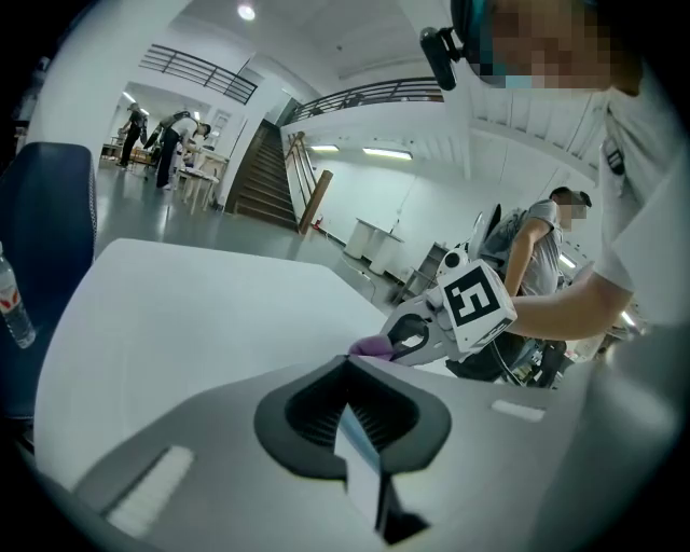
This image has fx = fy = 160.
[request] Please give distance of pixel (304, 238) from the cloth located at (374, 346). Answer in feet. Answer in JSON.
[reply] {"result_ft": 9.1}
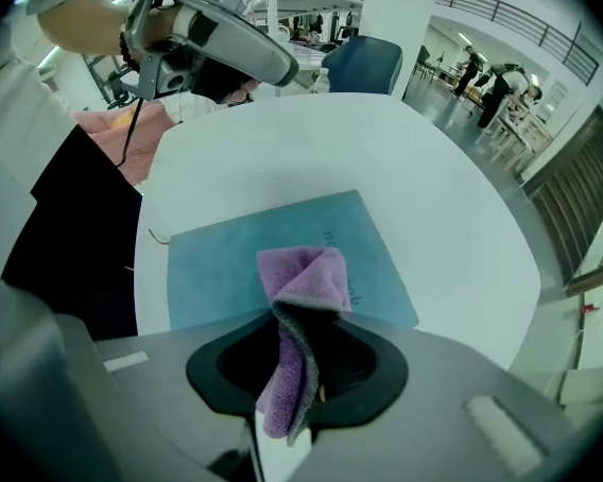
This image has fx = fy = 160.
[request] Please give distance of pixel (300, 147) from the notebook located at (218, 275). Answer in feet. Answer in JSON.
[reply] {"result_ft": 0.7}
